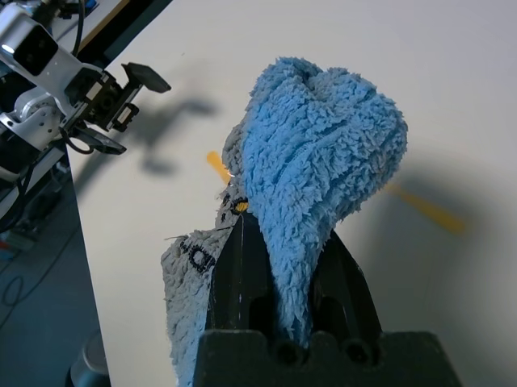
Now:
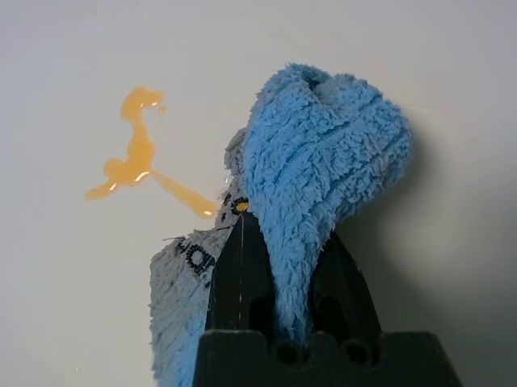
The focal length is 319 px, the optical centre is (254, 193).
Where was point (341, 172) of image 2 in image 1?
moved
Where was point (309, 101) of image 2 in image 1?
moved
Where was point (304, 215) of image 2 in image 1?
moved
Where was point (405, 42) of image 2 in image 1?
out of view
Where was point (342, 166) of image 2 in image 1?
moved
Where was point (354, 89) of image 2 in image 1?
moved
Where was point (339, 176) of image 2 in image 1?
moved
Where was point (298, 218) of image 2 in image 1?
moved
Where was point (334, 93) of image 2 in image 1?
moved
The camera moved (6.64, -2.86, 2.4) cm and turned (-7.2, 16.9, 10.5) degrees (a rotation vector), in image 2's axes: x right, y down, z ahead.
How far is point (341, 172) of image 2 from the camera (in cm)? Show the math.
In image 1: it moved, so can't triangulate
Depth by eye ≈ 9.1 cm
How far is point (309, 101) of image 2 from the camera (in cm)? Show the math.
In image 1: it moved, so can't triangulate
Depth by eye ≈ 9.8 cm
